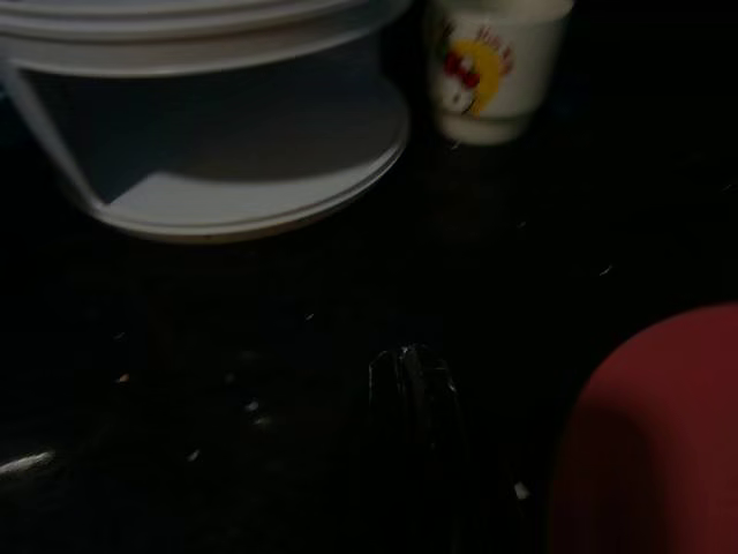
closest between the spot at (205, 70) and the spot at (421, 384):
spot at (421, 384)
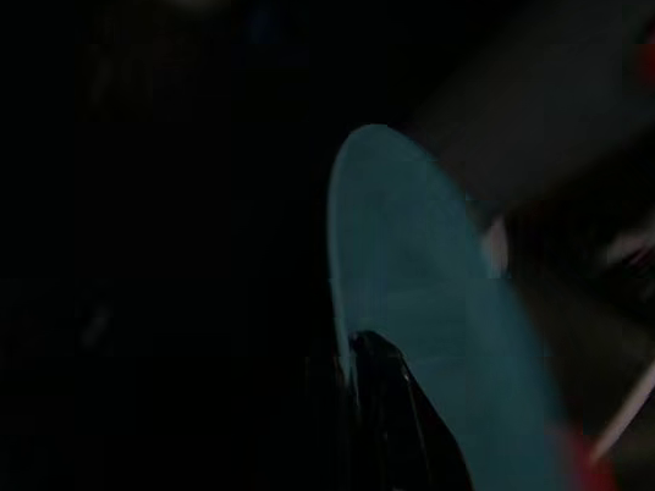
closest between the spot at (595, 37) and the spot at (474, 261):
spot at (474, 261)
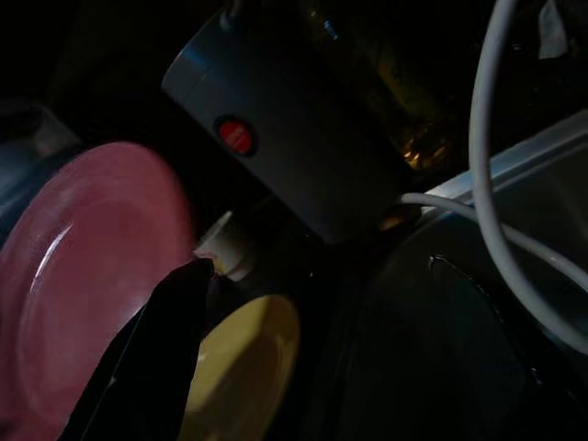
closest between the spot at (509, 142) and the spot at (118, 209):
spot at (118, 209)
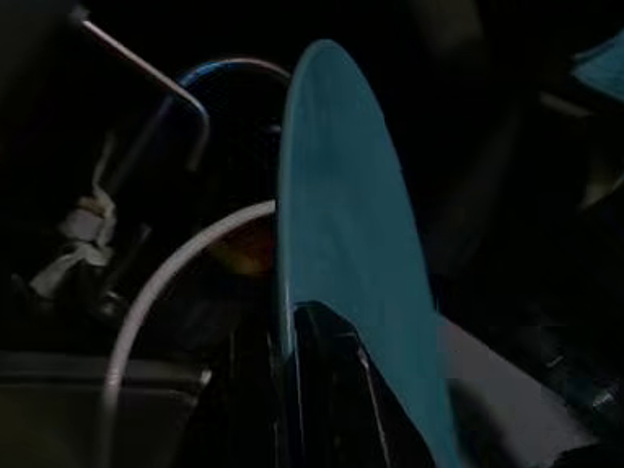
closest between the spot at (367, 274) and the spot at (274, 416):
spot at (274, 416)
